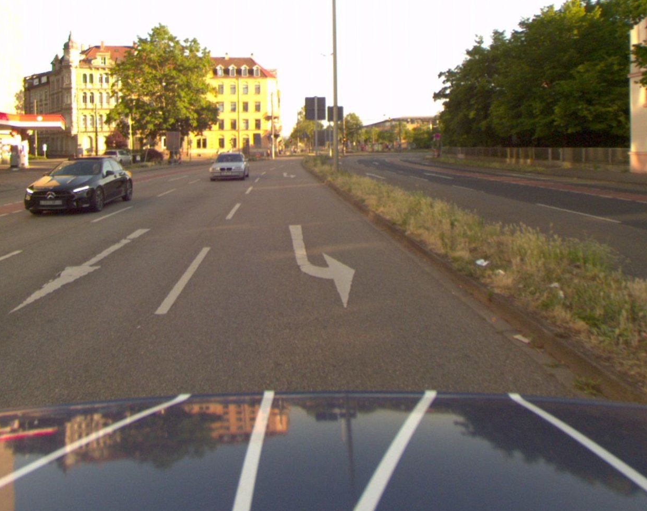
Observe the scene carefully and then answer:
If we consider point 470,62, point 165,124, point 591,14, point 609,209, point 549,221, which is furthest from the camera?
point 165,124

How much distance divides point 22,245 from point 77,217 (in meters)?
3.53

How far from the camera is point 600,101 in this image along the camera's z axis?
28490mm

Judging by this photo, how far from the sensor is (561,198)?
15301mm

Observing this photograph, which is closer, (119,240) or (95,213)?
(119,240)

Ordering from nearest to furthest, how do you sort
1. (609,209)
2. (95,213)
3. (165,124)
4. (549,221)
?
1. (549,221)
2. (95,213)
3. (609,209)
4. (165,124)

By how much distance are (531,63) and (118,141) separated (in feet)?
135

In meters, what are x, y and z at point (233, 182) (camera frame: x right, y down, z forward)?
(-4.45, -3.47, 22.32)

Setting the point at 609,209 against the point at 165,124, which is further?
the point at 165,124

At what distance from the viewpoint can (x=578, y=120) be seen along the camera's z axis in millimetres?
29760

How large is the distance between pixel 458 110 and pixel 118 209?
32560 mm

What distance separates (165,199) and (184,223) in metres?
5.63

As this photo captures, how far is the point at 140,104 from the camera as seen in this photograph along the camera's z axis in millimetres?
57102

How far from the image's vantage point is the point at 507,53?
3388cm

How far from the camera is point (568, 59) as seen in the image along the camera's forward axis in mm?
29250

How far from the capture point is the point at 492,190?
697 inches

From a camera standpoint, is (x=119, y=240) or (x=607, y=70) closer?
(x=119, y=240)

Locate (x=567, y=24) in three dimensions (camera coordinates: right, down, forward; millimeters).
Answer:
(15210, -14576, 29705)

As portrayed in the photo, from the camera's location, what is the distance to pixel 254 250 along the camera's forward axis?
790 cm

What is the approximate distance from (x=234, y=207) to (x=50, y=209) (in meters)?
4.73

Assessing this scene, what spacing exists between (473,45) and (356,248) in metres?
38.5

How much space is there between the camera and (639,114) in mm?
23692

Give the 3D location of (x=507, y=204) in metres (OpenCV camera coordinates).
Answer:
(4.80, -1.46, 13.48)
